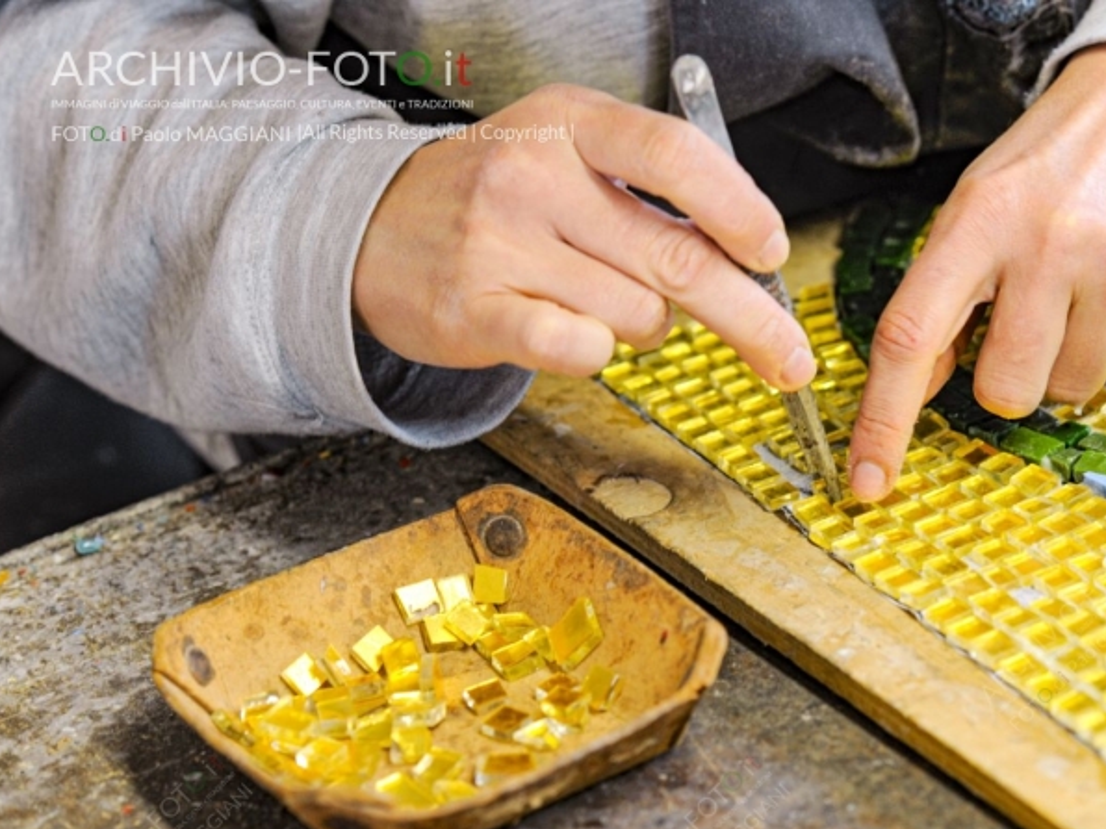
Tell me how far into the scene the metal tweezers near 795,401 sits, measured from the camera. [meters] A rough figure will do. 0.53 meters.
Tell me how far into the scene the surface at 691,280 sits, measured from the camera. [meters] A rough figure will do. 0.49 meters.
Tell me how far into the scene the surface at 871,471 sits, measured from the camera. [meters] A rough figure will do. 0.52 meters.
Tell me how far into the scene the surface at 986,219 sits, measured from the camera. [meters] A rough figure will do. 0.52 meters.
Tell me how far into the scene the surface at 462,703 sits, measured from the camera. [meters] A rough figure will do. 0.49 meters.
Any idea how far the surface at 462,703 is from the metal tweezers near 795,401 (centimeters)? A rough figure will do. 12 centimeters.
